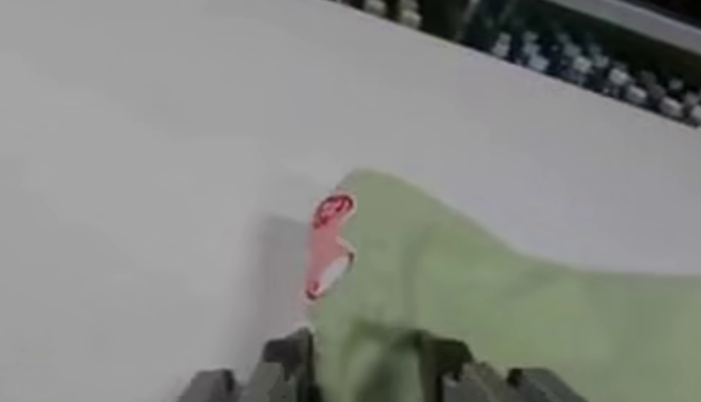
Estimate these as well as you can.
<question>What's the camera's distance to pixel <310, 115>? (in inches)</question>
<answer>14.7 in.</answer>
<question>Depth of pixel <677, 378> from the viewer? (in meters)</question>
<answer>0.295 m.</answer>
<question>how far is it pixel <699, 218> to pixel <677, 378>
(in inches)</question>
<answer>7.1 in.</answer>
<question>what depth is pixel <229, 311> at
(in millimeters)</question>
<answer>247 mm.</answer>
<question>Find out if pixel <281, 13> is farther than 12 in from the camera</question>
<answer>Yes.</answer>
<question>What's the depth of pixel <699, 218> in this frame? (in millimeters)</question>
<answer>443 mm.</answer>
